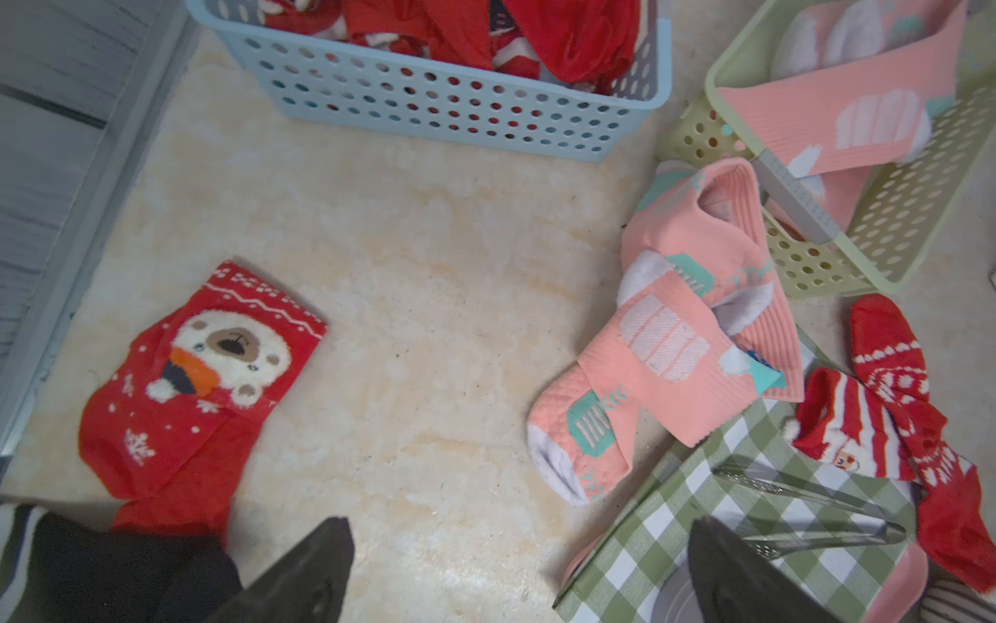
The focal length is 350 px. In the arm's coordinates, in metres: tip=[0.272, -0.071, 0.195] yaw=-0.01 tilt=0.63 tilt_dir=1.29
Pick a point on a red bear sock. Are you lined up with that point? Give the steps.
Red bear sock: at (198, 377)
Going straight down, the gripper lands at: (464, 431)
Error right in the picture ≈ -0.170 m
Error up in the picture ≈ 0.039 m
Picture right, in the arm's axes = (cos(yaw), sin(yaw)) = (cos(-0.01), sin(-0.01)) = (1.000, -0.010)
Picture up, in the arm's axes = (-sin(yaw), cos(yaw)) = (0.010, 1.000)
Move = error right × picture right + error up × picture up = -0.170 × (1.000, -0.010) + 0.039 × (0.010, 1.000) = (-0.170, 0.041) m
New position = tip + move = (0.272, -0.071) + (-0.170, 0.041) = (0.102, -0.030) m
Length of the move = √((-0.170)² + 0.041²) = 0.175 m
Lined up (within 0.02 m)? 0.175 ≥ 0.02, so no
